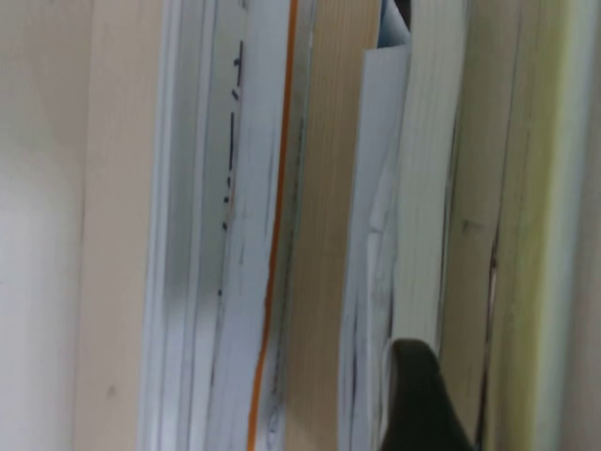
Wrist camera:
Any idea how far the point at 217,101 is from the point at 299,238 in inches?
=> Approx. 2.1 inches.
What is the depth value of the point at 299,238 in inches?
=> Approx. 7.6 inches.
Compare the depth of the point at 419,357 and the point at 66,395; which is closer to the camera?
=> The point at 419,357.
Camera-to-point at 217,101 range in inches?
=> Approx. 6.7 inches.
